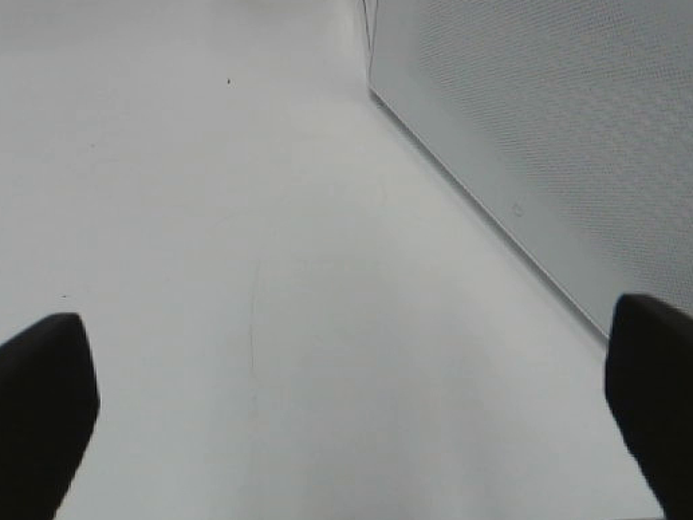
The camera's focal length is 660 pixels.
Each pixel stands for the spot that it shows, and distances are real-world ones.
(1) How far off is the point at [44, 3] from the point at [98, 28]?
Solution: approx 0.067 m
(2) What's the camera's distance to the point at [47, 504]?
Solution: The camera is 0.107 m from the point at [47, 504].
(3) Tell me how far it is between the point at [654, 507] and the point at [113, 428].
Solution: Just about 0.269 m.
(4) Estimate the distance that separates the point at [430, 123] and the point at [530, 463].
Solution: Roughly 0.236 m in a straight line.
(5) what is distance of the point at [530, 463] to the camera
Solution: 0.337 m, roughly.
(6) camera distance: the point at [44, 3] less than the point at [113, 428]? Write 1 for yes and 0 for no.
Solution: 0
